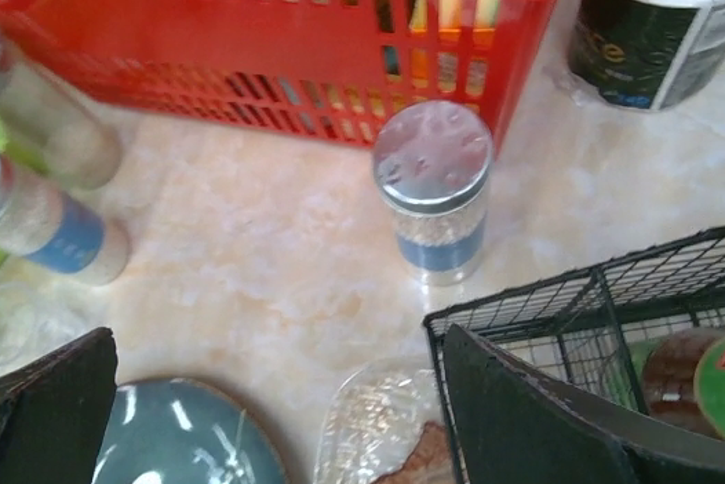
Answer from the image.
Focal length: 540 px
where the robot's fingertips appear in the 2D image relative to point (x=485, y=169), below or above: below
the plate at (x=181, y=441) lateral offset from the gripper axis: left: 3.2in
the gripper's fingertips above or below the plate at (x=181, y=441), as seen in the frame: above
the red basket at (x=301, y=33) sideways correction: right: 0.3in
